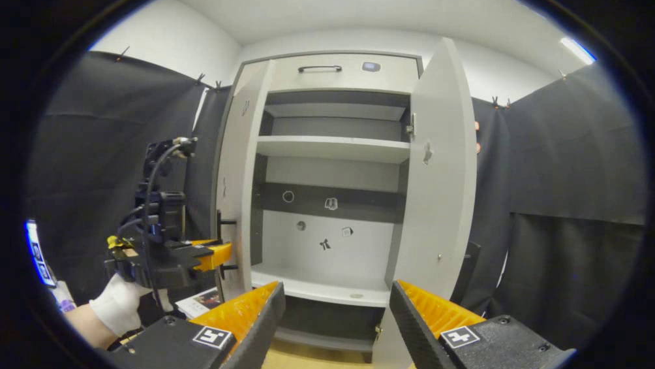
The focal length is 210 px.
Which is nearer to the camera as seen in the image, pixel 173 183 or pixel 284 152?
pixel 284 152

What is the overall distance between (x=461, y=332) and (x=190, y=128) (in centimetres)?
134.5

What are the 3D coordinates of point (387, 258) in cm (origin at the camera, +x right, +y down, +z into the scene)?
(23.3, 32.3, 74.3)

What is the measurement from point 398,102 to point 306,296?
657 millimetres

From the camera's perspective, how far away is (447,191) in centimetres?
22.6

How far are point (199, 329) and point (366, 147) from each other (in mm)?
501

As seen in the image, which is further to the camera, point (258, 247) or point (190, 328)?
point (258, 247)

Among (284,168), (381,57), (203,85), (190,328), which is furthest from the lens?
(203,85)

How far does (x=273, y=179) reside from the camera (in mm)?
848

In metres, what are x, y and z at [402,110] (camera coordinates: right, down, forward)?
(0.220, -0.256, 0.560)

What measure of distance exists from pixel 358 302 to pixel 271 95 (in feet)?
2.253

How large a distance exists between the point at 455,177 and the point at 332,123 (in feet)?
2.119

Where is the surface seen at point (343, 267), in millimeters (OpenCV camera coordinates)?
(63, 376, 775)

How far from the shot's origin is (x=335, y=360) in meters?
0.501

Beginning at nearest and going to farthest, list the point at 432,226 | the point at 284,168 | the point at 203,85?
1. the point at 432,226
2. the point at 284,168
3. the point at 203,85

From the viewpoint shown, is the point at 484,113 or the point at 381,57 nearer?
the point at 381,57

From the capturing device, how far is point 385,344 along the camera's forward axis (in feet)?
1.128

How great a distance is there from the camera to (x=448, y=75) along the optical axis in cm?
20.7

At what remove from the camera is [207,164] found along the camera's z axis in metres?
1.020

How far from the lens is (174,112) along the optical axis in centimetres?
93.5

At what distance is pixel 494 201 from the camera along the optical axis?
0.849 metres

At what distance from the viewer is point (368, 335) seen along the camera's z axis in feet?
1.702

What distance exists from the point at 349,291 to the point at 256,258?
43.0cm
